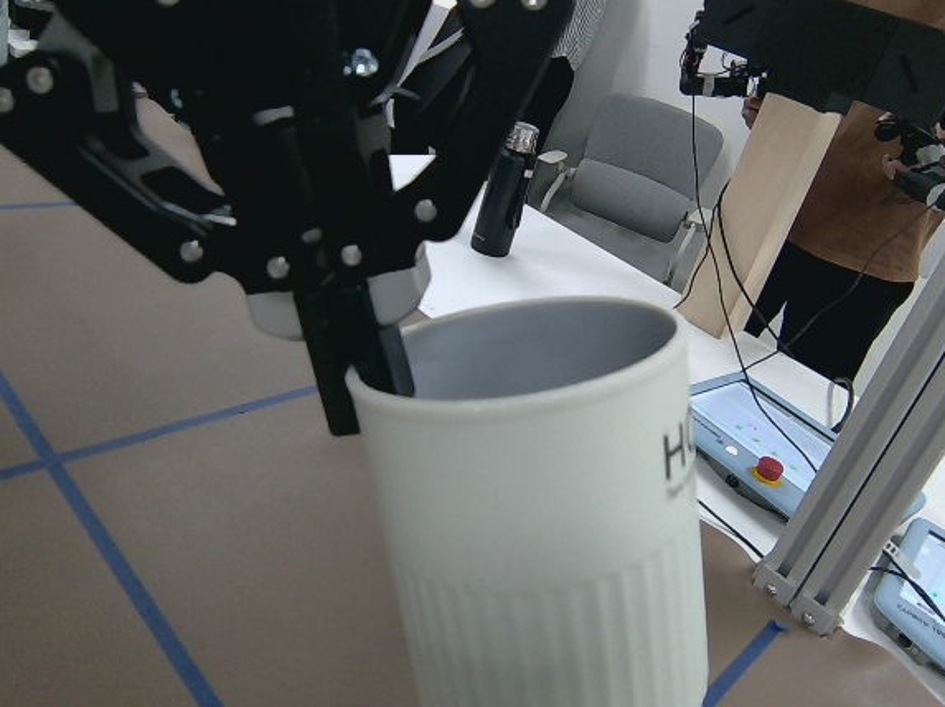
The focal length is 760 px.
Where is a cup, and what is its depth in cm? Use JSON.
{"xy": [551, 543], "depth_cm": 18.5}
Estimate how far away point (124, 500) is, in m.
0.508
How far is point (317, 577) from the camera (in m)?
0.498
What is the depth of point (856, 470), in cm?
53.9
